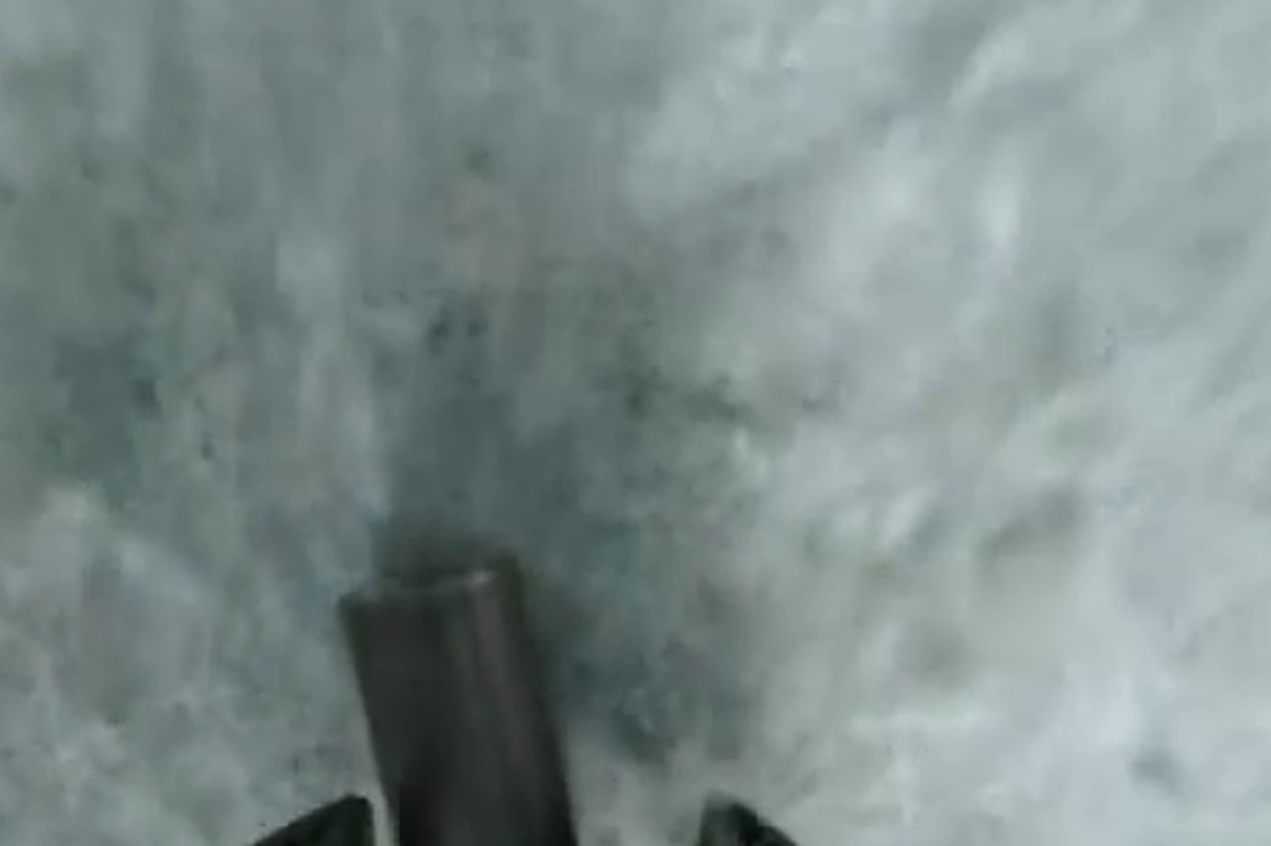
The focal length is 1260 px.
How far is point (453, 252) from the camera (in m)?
0.135
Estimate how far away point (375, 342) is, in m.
0.134
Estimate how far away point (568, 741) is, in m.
0.136
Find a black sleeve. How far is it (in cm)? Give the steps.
Position in the image: (451, 718)
Endpoints: (378, 765), (557, 722)
Apparent size = √((557 - 378)² + (765 - 722)²) = 184 px
True size ≈ 1.9 cm
Depth = focal length × true size / apparent size = 1260 × 1.9 / 184 = 13.0 cm
